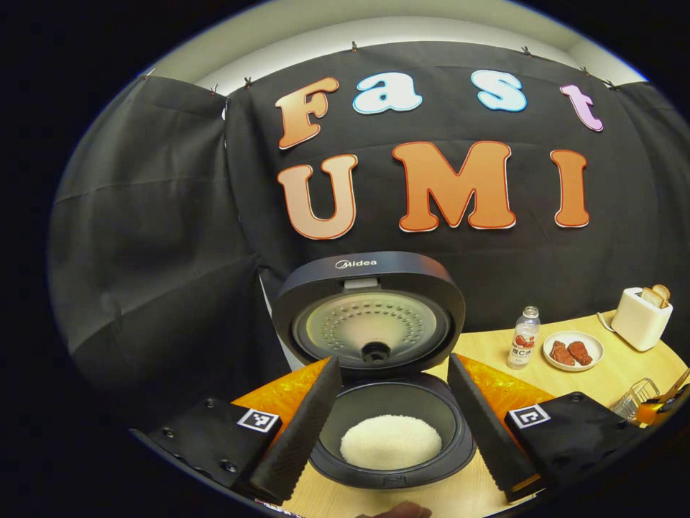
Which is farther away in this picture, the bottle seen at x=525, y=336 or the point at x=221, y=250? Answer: The point at x=221, y=250
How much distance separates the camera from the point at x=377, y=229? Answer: About 67.9 cm
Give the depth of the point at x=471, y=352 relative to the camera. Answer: About 53.7 cm
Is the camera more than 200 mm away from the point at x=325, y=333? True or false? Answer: True
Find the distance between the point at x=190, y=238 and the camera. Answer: About 64.3 cm
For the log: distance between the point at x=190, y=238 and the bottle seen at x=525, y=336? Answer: About 100.8 cm
